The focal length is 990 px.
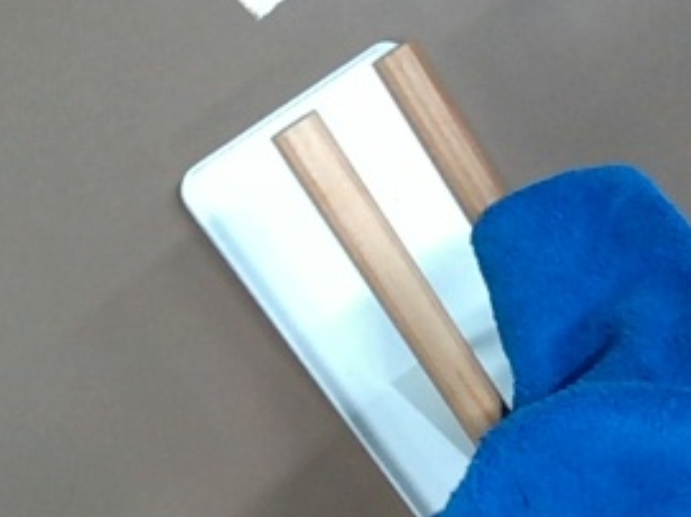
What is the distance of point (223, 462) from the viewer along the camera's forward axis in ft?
1.335

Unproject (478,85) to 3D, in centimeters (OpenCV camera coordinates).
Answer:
(5.6, -7.2, 41.5)

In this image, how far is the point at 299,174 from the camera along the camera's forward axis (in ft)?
0.886

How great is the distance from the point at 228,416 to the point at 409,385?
76mm

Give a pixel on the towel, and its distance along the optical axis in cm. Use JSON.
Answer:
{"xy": [608, 421], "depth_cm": 24.4}

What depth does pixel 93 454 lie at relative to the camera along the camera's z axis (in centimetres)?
39.7

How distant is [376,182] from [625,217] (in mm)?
128

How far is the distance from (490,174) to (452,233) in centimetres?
10.9

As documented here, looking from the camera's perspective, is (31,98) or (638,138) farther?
(638,138)

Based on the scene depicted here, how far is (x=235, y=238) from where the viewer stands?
0.398 metres

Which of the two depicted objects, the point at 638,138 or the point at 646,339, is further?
the point at 638,138

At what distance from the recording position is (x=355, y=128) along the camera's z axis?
403mm

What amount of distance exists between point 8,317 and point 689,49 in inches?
12.02

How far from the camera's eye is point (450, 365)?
0.280 m

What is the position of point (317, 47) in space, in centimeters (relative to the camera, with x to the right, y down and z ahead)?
(-1.0, -8.3, 40.1)

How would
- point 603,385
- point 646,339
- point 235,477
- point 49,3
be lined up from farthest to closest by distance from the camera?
point 235,477, point 49,3, point 646,339, point 603,385

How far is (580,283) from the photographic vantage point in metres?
0.295

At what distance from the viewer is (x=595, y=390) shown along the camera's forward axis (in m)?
0.249
